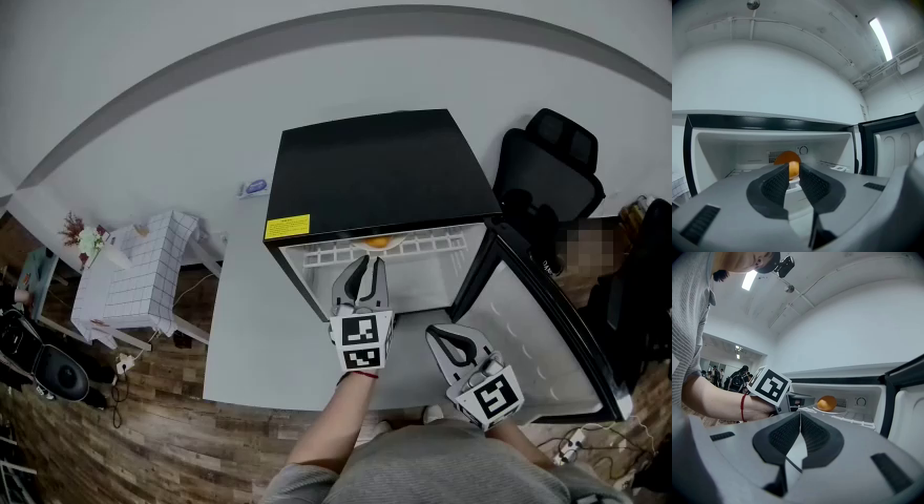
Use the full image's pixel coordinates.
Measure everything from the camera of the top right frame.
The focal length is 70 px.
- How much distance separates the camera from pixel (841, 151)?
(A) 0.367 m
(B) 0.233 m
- B
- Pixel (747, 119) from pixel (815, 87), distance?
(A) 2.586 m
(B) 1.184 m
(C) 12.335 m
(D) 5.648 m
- B
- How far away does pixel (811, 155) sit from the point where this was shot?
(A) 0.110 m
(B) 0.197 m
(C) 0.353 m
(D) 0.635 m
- C
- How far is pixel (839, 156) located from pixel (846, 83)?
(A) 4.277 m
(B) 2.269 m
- B
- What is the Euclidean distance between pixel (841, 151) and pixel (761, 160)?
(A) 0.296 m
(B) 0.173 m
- A
